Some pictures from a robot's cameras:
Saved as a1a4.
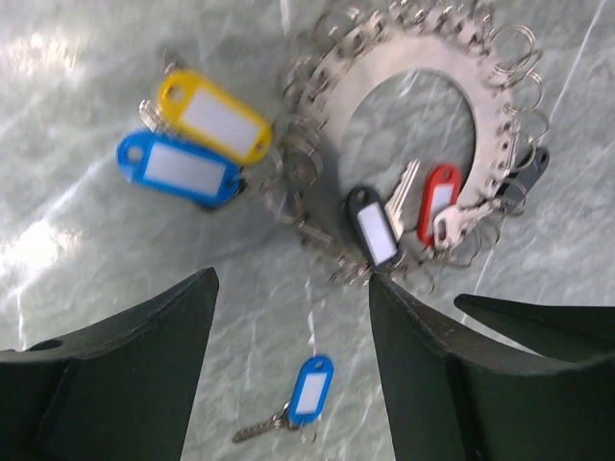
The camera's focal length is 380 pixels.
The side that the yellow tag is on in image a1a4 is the left.
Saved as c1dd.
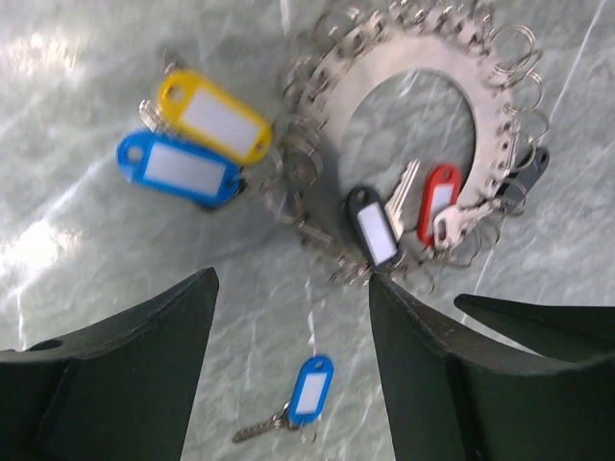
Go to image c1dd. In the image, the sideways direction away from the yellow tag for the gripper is right.
